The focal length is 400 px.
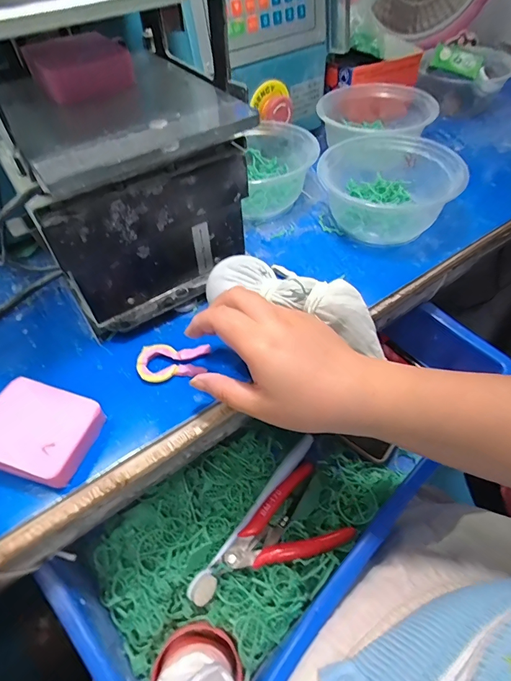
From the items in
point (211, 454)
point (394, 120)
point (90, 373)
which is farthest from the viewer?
point (394, 120)

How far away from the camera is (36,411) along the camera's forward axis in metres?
0.278

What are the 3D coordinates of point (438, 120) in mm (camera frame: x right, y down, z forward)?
(262, -314, 574)

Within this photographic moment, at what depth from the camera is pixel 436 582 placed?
31.0cm

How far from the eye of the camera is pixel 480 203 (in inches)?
17.33

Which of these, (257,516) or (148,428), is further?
(257,516)

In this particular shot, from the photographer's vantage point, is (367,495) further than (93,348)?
Yes

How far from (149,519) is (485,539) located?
0.998 feet

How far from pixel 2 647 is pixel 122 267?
0.463m

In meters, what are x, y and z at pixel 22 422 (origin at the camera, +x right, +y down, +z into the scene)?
(-0.158, 0.056, 0.272)

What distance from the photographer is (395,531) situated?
0.361 meters

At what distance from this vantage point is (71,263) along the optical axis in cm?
28.2

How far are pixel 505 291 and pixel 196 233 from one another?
0.810 m

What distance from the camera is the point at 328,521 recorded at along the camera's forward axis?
0.376m

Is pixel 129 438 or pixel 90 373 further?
pixel 90 373

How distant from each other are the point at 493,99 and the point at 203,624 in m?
0.701

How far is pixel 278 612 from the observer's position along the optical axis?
1.072 ft

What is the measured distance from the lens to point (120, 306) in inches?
13.32

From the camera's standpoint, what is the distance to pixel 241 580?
34.6 centimetres

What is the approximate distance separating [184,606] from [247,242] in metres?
0.338

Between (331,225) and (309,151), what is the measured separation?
0.090 metres

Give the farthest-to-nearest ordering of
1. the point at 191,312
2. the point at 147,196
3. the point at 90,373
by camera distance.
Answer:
the point at 191,312
the point at 90,373
the point at 147,196

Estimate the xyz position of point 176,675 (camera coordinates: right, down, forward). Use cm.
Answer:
(-5.7, 24.0, 28.8)
